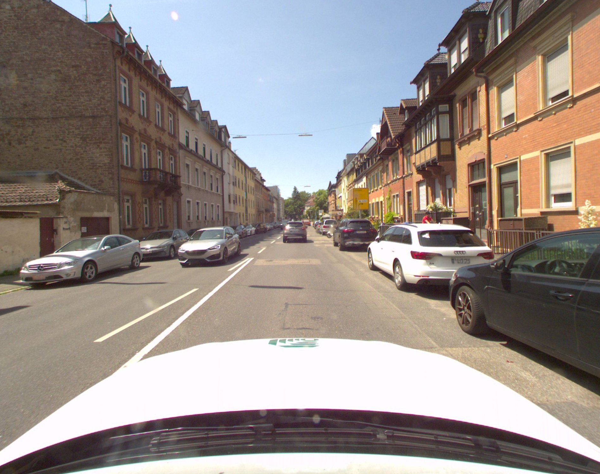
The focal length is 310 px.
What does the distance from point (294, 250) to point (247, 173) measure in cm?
4352

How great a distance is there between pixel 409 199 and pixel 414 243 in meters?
19.9

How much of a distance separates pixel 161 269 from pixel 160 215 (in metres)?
12.7

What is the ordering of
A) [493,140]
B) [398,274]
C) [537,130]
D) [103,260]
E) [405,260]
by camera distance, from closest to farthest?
[405,260] < [398,274] < [103,260] < [537,130] < [493,140]

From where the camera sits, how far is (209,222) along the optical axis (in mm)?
33594

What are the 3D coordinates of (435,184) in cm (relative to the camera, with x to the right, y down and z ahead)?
(855, -335, 1982)

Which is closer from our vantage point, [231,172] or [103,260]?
[103,260]

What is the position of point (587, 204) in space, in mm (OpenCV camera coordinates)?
(7676, -883, 8516)

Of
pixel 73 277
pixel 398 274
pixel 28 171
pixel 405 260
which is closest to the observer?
pixel 405 260

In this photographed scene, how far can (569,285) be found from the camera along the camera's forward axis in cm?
287

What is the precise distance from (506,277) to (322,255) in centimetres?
1047

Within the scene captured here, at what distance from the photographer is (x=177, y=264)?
1289cm

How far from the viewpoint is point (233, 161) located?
43.5 meters

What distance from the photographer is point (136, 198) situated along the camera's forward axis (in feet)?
62.7

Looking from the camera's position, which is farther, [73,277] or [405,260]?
[73,277]

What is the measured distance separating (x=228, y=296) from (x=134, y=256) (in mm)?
6978

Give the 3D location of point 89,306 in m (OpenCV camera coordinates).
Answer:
(-4.52, 1.46, 6.52)

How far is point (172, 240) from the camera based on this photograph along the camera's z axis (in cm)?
1533

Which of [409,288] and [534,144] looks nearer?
[409,288]

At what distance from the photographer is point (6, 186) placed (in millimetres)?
15534

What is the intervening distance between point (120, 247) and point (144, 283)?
3416 millimetres

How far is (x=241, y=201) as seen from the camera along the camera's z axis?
51373 millimetres

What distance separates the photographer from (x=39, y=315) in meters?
5.92
